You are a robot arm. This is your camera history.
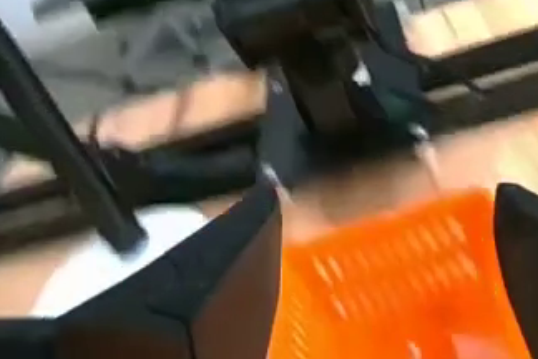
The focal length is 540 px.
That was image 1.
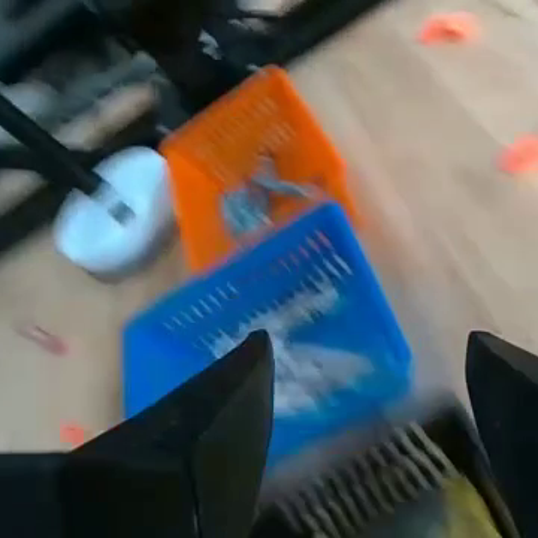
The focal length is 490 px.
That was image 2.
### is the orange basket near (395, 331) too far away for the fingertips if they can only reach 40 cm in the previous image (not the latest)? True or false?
false

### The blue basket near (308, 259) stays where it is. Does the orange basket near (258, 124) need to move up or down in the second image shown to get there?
down

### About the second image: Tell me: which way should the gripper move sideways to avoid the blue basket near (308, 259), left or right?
right

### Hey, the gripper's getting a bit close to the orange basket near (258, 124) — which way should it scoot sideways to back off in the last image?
right

